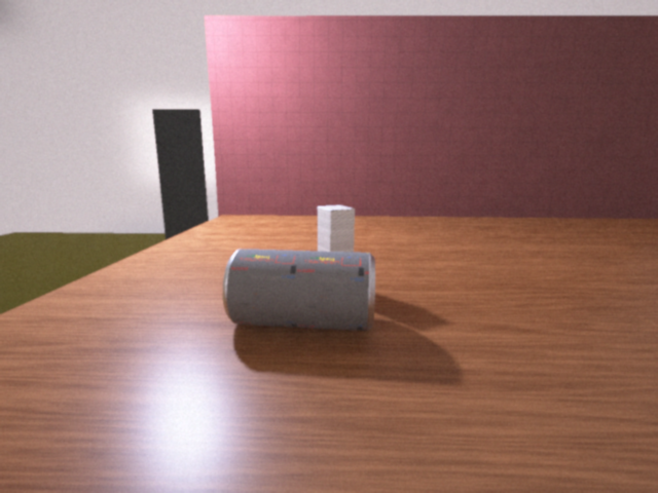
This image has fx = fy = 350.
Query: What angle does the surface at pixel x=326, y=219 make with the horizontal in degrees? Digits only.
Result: 90
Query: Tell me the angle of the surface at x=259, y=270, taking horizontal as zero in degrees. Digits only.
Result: 46
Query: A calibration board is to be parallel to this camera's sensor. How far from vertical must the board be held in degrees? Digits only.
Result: 13
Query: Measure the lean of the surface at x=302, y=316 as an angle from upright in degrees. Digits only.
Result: 23
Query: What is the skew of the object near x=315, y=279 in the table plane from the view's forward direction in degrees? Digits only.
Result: 84
